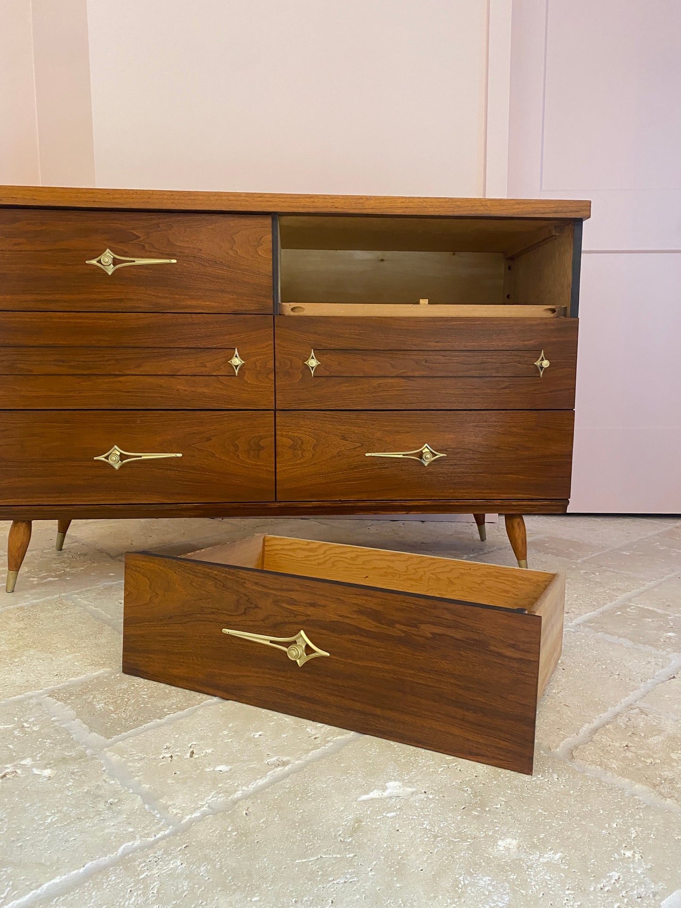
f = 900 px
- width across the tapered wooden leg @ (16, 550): 0.04 m.
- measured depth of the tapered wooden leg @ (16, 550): 1.80 m.
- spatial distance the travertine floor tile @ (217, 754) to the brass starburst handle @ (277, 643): 0.17 m.
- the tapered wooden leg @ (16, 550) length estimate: 0.15 m.
